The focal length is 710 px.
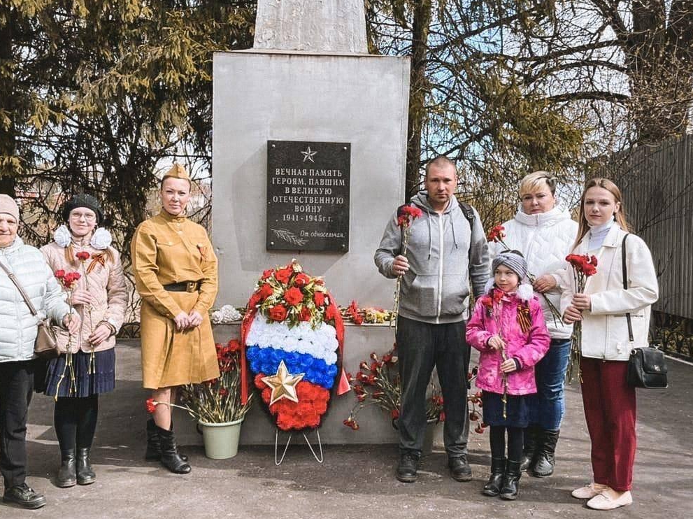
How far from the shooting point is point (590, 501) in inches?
147

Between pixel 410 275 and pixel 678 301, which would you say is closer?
pixel 410 275

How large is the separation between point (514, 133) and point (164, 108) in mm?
4475

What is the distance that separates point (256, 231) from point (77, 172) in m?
4.67

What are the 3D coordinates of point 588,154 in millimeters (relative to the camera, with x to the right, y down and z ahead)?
(3334, -1440, 9790)

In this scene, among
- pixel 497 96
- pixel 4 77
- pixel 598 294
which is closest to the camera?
pixel 598 294

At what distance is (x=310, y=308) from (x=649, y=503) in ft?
7.23

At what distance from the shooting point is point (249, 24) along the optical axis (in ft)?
27.5

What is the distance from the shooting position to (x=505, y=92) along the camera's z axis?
930 cm

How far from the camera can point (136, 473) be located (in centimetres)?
423

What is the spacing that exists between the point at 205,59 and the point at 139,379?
11.9 feet

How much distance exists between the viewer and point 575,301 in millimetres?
3681

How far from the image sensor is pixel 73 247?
13.3 feet

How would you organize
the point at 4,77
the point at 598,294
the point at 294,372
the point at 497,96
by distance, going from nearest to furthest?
1. the point at 598,294
2. the point at 294,372
3. the point at 4,77
4. the point at 497,96

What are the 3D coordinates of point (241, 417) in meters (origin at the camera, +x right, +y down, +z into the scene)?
(-0.66, 1.00, 4.48)

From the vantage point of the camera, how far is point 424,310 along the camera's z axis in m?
4.10

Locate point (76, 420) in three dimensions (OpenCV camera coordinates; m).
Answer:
(-1.55, 0.92, 4.07)

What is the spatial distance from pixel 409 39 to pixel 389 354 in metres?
6.21

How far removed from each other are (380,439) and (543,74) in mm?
6778

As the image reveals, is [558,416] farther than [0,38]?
No

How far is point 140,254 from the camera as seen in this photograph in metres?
4.17

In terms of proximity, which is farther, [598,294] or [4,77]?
[4,77]

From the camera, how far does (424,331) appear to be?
4133mm
